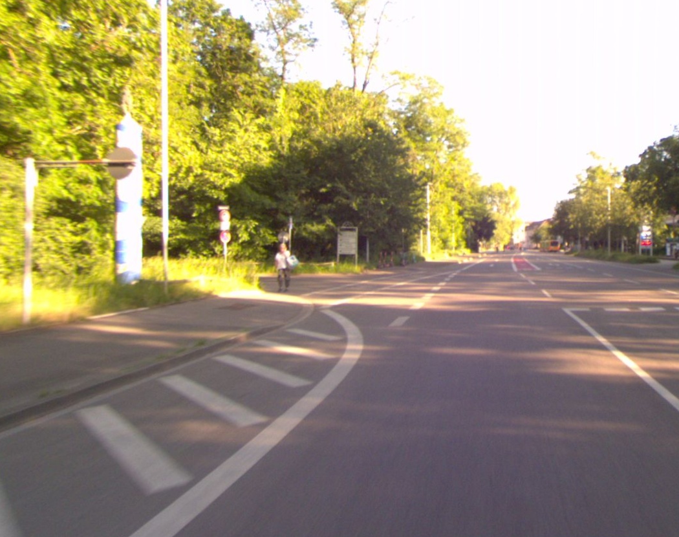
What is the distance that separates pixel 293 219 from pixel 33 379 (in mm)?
25420

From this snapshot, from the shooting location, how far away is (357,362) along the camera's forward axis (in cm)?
886

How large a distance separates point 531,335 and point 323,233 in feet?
82.4

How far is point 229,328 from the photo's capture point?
12.9m

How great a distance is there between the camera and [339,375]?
26.7 feet

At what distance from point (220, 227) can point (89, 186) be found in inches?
598

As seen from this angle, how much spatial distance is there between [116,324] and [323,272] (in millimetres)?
20466

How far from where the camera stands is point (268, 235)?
34961 millimetres

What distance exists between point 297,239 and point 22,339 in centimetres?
2472

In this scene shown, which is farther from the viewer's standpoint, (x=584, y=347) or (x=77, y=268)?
(x=77, y=268)

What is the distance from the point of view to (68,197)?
61.2ft

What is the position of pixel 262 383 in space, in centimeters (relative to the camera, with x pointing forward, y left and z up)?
(815, 86, -147)

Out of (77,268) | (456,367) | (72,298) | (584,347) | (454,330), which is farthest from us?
(77,268)

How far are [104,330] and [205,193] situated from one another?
2531 cm

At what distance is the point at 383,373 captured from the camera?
26.1ft

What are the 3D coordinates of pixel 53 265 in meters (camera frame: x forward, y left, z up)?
(18.86, 7.46, 0.13)

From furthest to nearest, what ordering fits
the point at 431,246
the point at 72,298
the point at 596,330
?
the point at 431,246, the point at 72,298, the point at 596,330

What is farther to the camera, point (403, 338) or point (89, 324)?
point (89, 324)

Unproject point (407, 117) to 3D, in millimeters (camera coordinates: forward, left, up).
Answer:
(73781, -9074, 19024)

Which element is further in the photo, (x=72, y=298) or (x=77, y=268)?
(x=77, y=268)

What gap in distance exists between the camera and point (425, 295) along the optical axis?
1931cm

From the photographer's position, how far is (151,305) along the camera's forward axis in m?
15.5

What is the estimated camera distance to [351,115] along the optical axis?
37.2 m
